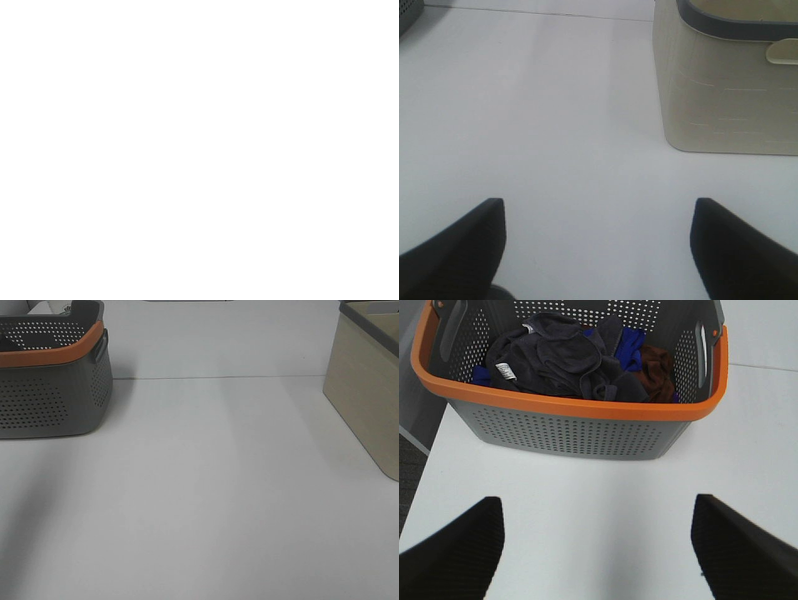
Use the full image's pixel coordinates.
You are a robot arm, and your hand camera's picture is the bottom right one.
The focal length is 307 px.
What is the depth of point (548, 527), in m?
0.464
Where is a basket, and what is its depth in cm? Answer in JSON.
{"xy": [573, 407], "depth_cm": 33.9}
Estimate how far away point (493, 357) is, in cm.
51.7
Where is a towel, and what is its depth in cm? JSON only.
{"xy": [554, 360], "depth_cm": 47.5}
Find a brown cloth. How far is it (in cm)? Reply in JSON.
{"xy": [658, 369], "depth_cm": 50.8}
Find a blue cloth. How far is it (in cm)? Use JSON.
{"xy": [630, 344], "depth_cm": 53.1}
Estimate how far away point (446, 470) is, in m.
0.494
